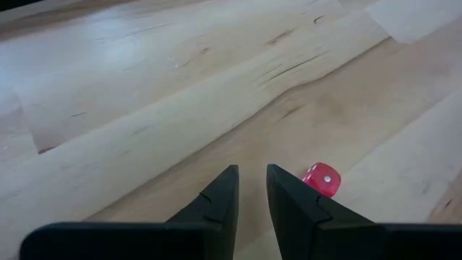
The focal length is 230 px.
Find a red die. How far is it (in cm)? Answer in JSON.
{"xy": [323, 178], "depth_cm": 11.9}
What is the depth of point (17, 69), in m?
0.126
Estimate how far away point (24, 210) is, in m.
0.102
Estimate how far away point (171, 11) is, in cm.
15.4
